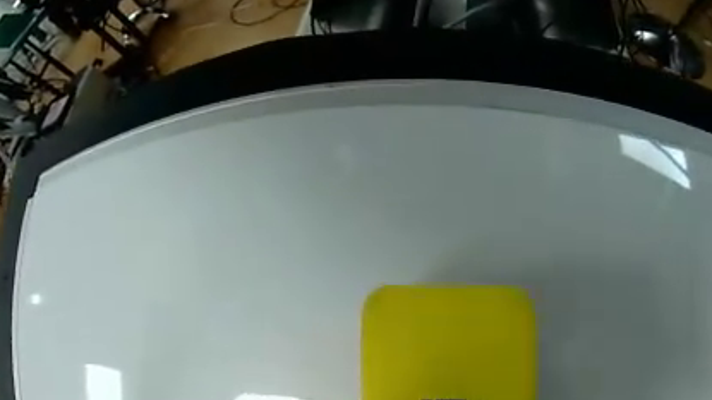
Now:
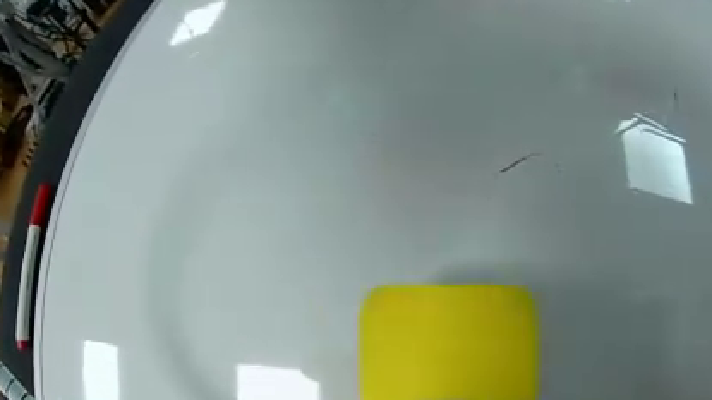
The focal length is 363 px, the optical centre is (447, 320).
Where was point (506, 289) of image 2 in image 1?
moved
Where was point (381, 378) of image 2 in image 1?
moved
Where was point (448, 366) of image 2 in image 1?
moved
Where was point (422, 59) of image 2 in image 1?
out of view
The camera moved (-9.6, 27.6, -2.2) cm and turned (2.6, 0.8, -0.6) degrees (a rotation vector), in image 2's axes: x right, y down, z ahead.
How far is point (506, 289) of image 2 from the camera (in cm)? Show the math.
In image 1: it moved, so can't triangulate
Estimated depth ≈ 9.7 cm
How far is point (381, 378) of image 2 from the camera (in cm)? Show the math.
In image 1: it moved, so can't triangulate
Estimated depth ≈ 9.2 cm
